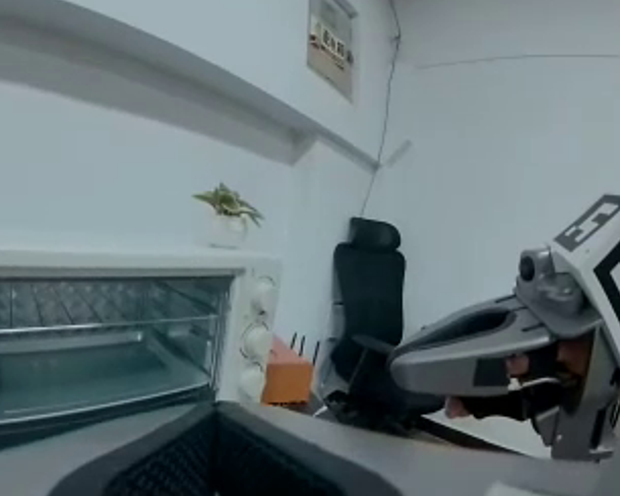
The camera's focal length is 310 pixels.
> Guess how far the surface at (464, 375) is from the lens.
Approximately 0.176 m
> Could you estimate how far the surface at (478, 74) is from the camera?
Approximately 1.613 m
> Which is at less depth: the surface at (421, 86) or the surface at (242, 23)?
The surface at (242, 23)
